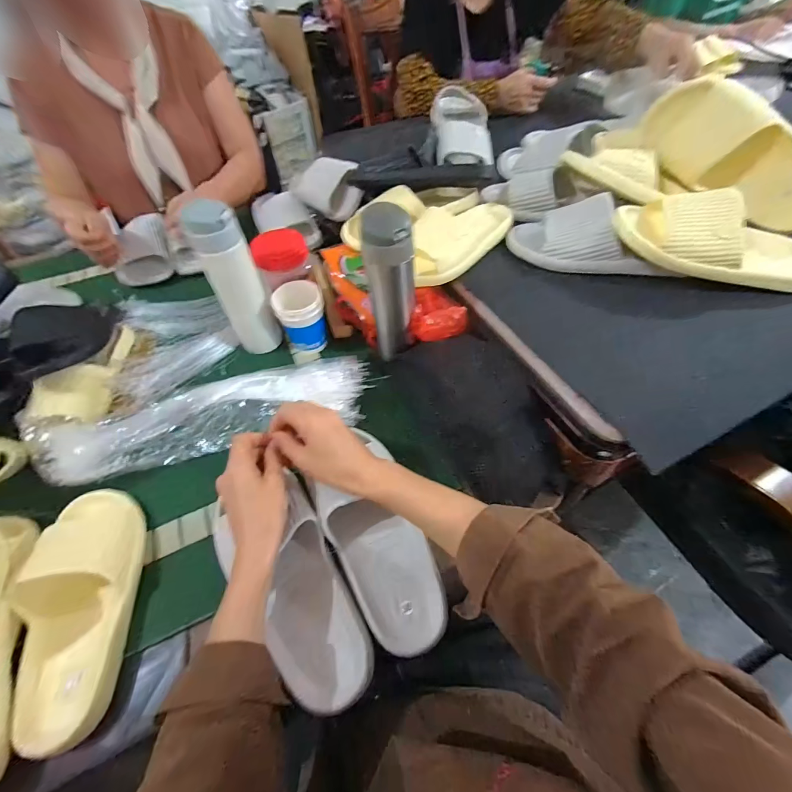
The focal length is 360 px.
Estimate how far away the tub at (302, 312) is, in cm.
57.6
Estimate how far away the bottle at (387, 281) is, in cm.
48.9
